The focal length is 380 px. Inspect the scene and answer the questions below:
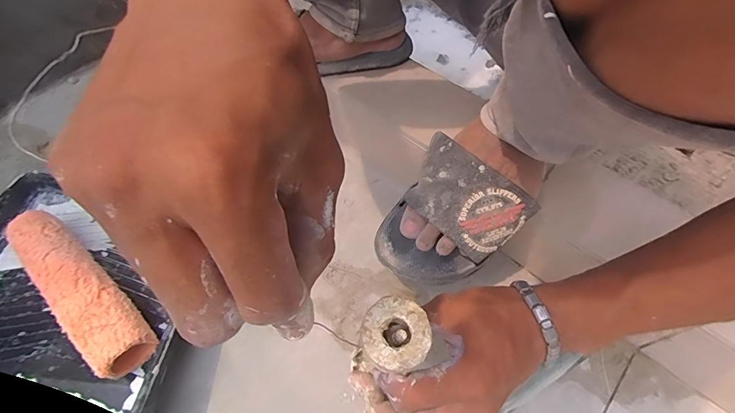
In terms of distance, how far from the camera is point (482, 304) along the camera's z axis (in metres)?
0.257

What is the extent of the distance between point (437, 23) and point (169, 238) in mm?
923

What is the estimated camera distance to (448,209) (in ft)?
1.261

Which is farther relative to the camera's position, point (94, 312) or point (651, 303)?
point (94, 312)

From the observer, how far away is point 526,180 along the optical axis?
15.57 inches

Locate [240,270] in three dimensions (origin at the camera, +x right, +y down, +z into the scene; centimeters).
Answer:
(-3.4, 1.7, 10.2)

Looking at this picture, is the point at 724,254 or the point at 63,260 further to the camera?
the point at 63,260

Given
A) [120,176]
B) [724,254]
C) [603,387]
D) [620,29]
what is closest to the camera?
[120,176]

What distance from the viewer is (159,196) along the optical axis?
0.307 feet

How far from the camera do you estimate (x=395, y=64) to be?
0.544m

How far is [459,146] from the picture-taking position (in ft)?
1.268

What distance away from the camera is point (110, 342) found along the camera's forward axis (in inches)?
14.07

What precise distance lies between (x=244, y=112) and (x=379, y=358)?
5.42 inches

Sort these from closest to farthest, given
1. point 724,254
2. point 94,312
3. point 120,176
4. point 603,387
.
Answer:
point 120,176 → point 724,254 → point 94,312 → point 603,387

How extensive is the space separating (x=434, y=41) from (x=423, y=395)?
790 mm

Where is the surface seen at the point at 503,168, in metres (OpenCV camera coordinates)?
(0.138, -0.038, 0.387)

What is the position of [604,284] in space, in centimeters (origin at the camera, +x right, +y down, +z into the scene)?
(15.6, 5.1, 25.0)

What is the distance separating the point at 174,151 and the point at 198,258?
3.3 centimetres

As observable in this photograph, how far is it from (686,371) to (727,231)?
26.0 cm

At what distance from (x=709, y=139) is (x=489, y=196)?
0.238 meters

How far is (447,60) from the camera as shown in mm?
807

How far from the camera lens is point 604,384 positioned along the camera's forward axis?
1.354ft

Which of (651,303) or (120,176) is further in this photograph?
(651,303)
